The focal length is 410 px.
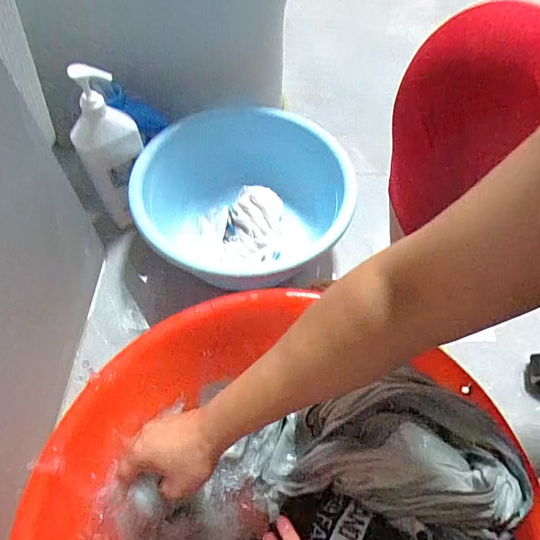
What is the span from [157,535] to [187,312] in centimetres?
25.1

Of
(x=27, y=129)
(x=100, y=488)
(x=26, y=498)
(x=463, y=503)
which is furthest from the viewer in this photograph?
(x=27, y=129)

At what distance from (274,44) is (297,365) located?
85.4cm

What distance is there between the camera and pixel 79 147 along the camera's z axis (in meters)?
0.637

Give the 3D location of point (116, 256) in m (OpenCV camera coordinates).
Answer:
(-0.282, -0.024, 0.756)

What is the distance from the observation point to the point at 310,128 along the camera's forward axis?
72.6 centimetres

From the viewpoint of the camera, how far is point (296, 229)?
0.782 m

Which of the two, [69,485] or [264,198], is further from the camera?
[264,198]

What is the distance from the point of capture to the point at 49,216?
0.556m

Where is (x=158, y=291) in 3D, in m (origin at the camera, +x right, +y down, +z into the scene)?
(-0.235, 0.046, 0.869)

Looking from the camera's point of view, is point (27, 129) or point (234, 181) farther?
point (234, 181)

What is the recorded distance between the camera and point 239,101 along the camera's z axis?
3.702 feet

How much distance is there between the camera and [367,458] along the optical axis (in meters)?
0.412

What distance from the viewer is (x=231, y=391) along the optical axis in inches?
14.46

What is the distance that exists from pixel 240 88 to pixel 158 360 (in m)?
0.829

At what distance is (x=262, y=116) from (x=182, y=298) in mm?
408

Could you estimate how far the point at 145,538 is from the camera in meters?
0.461

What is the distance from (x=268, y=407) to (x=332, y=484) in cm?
15.4

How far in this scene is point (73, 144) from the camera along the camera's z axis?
63.5cm

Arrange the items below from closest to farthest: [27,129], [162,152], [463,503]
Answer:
[463,503], [27,129], [162,152]

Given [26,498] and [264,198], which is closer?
[26,498]

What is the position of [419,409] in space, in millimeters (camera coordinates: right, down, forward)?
(155, 145, 427)

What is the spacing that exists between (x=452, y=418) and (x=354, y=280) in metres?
0.213
